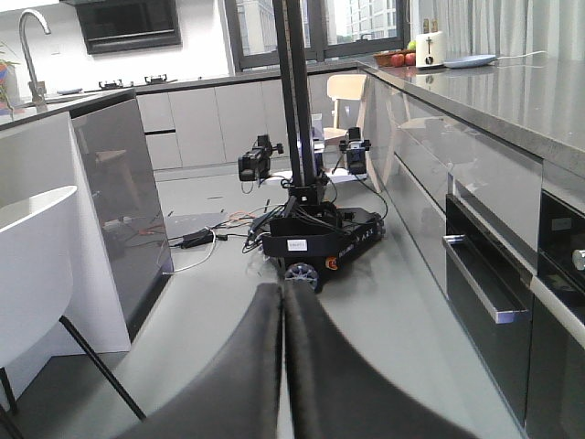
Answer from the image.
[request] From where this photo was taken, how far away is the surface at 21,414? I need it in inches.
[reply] The estimated depth of the surface at 21,414 from the camera is 58.8 in.
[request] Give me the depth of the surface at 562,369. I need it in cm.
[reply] From the viewpoint of this photo, the surface at 562,369 is 83.4 cm away.
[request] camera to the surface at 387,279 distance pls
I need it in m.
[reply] The surface at 387,279 has a depth from the camera of 2.004 m.
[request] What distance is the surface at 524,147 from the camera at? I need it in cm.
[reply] The surface at 524,147 lies at roughly 83.0 cm from the camera.
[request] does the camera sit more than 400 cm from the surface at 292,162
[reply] no
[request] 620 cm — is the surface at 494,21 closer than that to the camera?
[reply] yes
